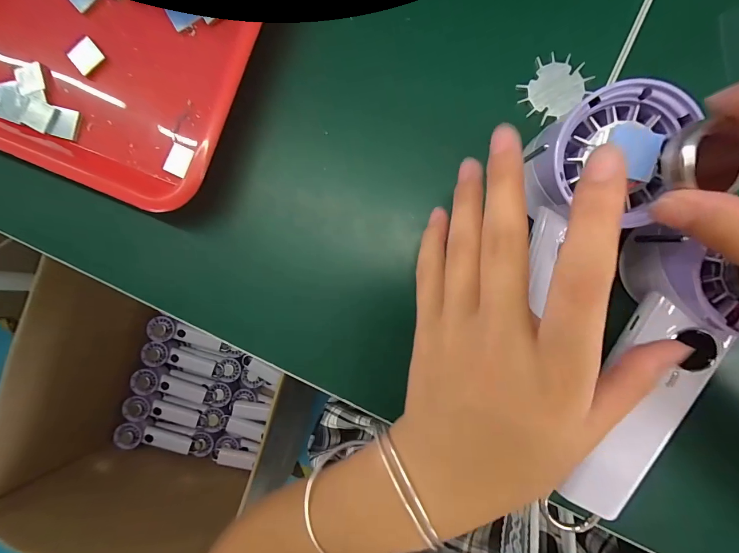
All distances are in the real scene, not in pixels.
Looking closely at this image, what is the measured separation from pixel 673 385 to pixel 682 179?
106 millimetres

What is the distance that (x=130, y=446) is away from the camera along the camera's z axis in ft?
2.350

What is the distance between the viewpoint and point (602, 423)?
0.144 metres

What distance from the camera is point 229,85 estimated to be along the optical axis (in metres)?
0.211

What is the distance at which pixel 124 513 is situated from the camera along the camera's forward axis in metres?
0.681

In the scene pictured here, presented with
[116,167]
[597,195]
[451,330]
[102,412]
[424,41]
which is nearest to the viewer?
[597,195]

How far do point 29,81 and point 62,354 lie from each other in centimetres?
54.8

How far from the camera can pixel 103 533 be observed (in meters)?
0.649

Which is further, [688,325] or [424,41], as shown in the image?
[424,41]

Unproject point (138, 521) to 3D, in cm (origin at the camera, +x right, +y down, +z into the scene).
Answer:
(-47.6, 50.6, 70.4)

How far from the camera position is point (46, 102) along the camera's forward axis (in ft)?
0.777

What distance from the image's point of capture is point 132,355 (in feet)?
2.714

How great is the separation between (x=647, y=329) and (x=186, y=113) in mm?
308

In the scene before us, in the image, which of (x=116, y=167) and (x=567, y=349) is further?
(x=116, y=167)

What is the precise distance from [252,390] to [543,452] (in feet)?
2.704

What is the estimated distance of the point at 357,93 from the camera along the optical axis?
53.3 centimetres

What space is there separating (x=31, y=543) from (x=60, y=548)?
0.187 feet

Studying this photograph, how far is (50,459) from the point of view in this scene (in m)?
0.623

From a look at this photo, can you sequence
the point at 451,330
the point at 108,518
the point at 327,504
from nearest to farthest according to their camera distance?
the point at 451,330
the point at 327,504
the point at 108,518

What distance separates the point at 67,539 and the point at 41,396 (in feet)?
0.870

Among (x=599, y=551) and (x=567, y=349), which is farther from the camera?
(x=599, y=551)

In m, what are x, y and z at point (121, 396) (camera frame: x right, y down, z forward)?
(-0.582, 0.281, 0.801)

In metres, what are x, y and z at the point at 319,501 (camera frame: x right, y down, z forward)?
(-0.029, 0.133, 0.201)
